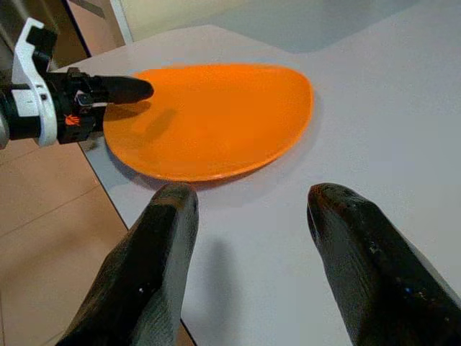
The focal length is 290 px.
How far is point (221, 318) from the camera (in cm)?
17.0
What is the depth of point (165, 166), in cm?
25.9
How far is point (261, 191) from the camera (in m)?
0.23
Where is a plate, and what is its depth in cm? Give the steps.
Pixel: (215, 115)
Opposite edges: (104, 122), (308, 122)
Size in the image = 308 - 104 = 204 px
True size ≈ 20.6 cm
Depth = focal length · true size / size in the image = 290 · 20.6 / 204 = 29.3 cm
